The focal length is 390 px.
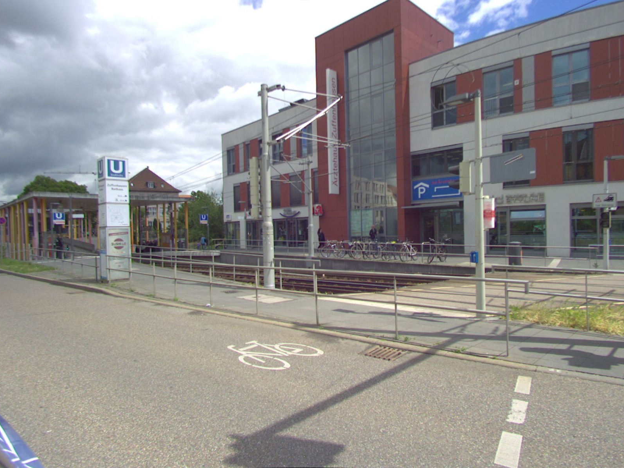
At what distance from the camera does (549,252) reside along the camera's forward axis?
20.8 m

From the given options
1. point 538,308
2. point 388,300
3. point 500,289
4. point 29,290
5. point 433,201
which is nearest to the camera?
point 538,308

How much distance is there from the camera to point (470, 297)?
9862mm

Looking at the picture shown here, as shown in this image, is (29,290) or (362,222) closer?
(29,290)

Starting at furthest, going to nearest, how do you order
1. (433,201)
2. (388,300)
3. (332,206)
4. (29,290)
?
(332,206), (433,201), (29,290), (388,300)

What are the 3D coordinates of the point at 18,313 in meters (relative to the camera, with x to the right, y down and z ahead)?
(-6.28, 1.65, 8.26)

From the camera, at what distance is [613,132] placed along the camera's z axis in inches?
759

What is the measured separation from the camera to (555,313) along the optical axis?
7120 mm

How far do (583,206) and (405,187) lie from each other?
955 cm

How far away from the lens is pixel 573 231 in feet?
66.9

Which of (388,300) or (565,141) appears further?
(565,141)

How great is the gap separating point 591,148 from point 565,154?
3.55ft

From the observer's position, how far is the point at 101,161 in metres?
12.5

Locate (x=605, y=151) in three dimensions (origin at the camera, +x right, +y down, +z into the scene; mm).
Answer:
(14538, -3977, 19414)

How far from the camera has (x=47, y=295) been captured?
11.4 m

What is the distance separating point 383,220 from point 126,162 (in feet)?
58.0

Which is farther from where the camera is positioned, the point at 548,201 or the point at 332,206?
the point at 332,206

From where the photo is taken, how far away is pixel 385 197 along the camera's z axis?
26523 millimetres

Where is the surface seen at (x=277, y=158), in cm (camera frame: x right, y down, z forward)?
(-311, -678, 3581)

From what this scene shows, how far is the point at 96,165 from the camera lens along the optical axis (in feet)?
42.1

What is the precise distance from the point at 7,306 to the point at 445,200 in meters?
21.9

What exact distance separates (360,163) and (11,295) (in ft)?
71.2

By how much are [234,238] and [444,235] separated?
23.6 metres
